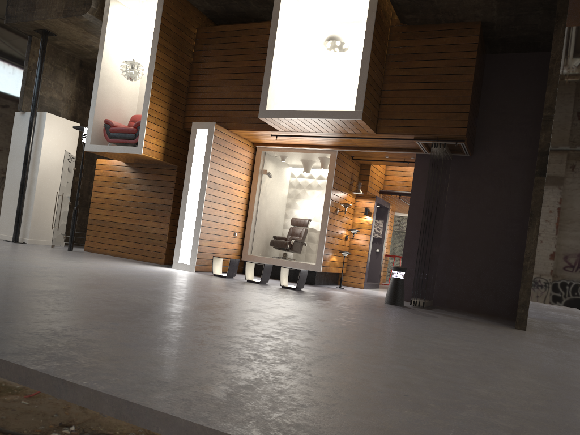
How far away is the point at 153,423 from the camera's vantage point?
82.3 inches

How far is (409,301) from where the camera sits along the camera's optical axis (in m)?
10.2

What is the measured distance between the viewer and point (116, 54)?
11090 mm

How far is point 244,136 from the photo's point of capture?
11133 millimetres

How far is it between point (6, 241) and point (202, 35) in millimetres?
6621

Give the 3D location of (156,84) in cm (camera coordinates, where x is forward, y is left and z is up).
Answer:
(1024, 274, 324)

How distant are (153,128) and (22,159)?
4.28 m

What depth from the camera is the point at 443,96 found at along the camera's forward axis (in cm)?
882

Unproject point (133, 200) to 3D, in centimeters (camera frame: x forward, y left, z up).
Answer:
(1163, 363, 98)

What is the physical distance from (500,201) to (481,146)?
1152 mm

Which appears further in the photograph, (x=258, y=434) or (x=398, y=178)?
(x=398, y=178)

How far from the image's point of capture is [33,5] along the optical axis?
11426 mm

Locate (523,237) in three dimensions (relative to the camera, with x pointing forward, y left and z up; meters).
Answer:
(9.41, -4.38, 0.09)

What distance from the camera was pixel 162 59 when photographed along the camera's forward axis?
10323 millimetres

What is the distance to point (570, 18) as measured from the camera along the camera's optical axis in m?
12.8

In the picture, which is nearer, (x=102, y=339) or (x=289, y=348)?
(x=102, y=339)

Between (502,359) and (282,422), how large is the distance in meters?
3.13

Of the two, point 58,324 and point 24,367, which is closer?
point 24,367

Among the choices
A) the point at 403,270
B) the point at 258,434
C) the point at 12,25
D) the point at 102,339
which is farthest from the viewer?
the point at 12,25

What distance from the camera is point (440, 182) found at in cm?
904

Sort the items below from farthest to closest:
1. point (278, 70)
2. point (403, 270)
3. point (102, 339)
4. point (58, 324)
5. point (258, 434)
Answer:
point (278, 70) > point (403, 270) > point (58, 324) > point (102, 339) > point (258, 434)

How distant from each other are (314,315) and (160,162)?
648cm

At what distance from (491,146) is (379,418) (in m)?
8.61
